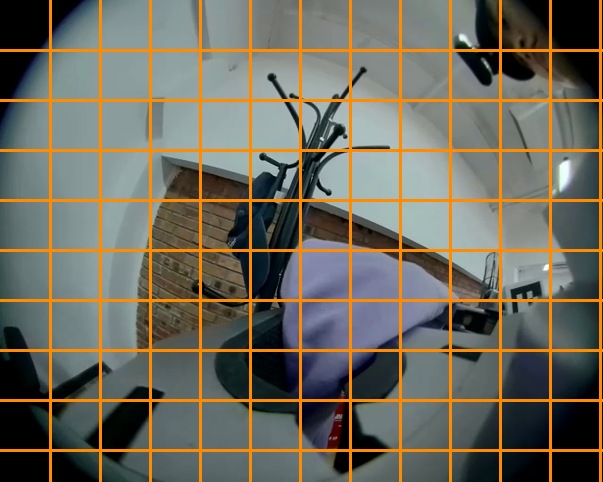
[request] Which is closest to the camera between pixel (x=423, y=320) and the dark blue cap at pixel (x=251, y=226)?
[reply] Going with pixel (x=423, y=320).
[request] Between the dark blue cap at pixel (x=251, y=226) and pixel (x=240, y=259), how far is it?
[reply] approx 6.7 centimetres
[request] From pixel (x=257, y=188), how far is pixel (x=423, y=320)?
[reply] Somewhere around 32.5 centimetres.
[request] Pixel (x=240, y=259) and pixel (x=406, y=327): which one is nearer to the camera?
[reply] Pixel (x=406, y=327), it seems.
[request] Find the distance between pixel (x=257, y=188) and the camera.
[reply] 28.8 centimetres.
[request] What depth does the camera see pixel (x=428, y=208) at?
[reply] That's 78.5 centimetres.
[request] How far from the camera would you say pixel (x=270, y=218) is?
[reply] The depth is 29.3 centimetres.
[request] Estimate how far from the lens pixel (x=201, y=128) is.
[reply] I'd say 53.8 centimetres.
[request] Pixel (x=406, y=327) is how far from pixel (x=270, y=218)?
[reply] That's roughly 27.9 centimetres.
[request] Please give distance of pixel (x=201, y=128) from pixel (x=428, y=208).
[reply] Roughly 147.9 centimetres.
